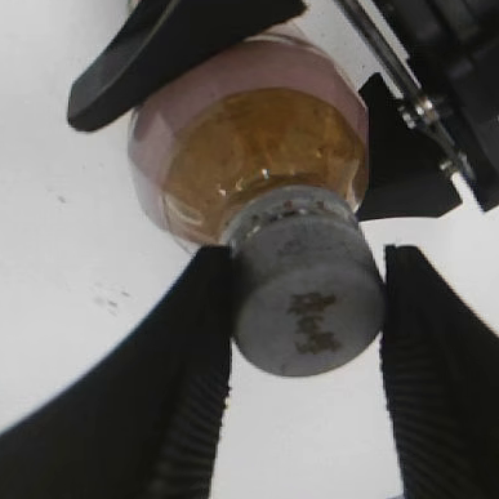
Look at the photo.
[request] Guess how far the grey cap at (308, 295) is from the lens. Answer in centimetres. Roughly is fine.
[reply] Around 11 cm.
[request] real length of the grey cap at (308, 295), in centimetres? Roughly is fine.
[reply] Around 3 cm.
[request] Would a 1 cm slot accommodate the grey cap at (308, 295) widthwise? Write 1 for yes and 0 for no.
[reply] 0
